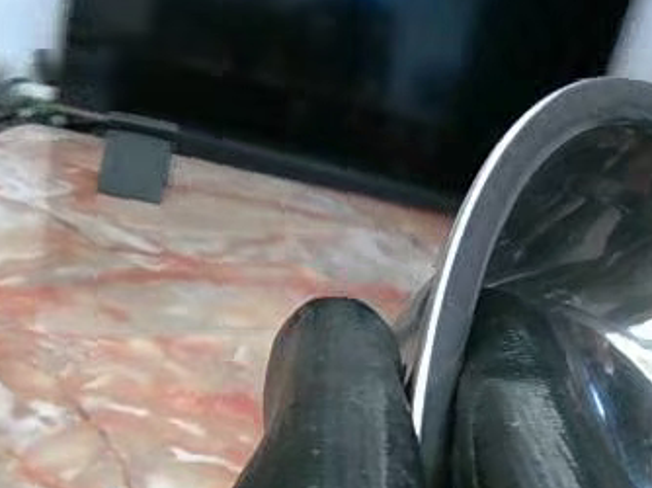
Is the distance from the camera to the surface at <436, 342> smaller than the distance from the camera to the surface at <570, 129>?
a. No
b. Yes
b.
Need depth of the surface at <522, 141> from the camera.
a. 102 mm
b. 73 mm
a.
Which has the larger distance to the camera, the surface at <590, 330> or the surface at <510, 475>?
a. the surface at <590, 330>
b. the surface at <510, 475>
a.
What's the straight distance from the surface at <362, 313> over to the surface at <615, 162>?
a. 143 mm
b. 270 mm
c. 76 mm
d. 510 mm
c.
